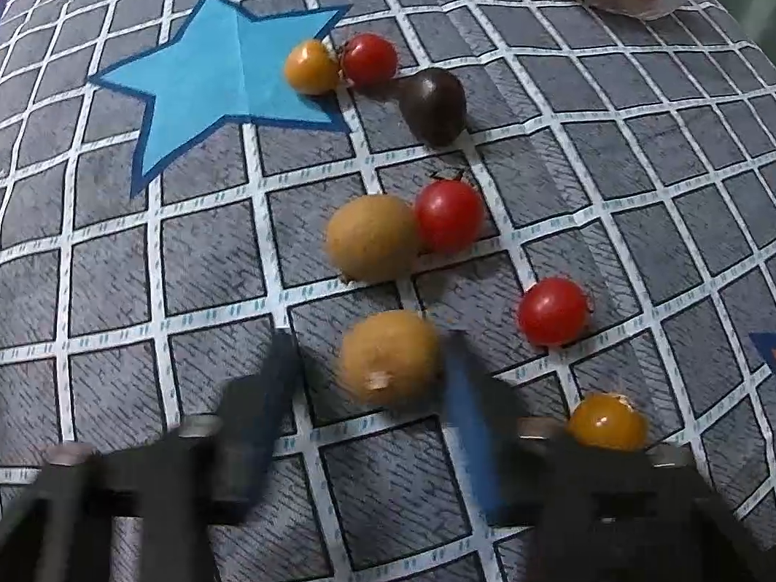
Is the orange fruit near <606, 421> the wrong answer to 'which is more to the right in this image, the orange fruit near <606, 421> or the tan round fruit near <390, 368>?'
No.
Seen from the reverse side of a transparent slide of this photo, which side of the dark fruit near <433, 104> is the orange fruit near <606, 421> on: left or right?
Left.
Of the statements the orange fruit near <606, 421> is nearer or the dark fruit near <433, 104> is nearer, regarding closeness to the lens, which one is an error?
The dark fruit is nearer.
